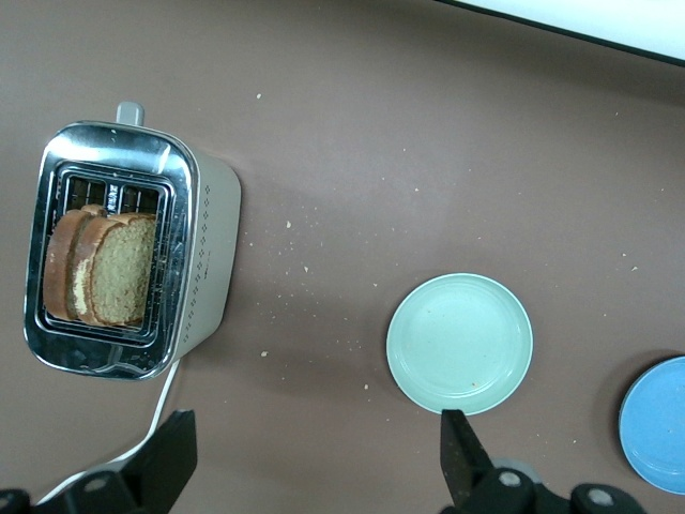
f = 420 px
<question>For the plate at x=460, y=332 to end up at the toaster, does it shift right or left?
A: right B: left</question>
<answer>B</answer>
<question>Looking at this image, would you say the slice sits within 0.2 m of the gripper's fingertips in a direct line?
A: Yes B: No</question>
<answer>B</answer>
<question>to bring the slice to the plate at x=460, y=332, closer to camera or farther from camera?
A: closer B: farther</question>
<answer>B</answer>
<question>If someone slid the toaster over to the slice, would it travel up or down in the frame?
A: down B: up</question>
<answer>A</answer>
